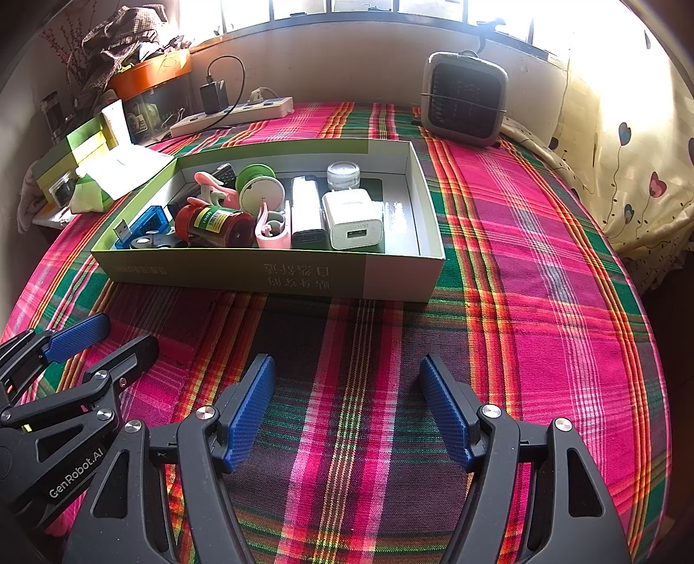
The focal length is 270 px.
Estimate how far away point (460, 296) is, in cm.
14.9
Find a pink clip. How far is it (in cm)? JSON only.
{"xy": [280, 241], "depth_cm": 15.4}
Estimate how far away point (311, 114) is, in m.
0.391
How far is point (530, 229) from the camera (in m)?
0.194
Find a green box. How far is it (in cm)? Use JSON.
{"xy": [398, 277], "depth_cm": 13.0}
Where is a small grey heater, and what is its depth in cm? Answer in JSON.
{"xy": [463, 90], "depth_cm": 25.4}
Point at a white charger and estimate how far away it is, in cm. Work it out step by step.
Pixel: (355, 224)
Endpoints: (327, 223), (377, 212)
Span in pixels = sqrt((377 - 327)^2 + (223 - 212)^2) = 51 px
Actual span ≈ 3.2 cm
Distance = focal length * actual span / span in pixels = 270 * 3.2 / 51 = 16.9 cm
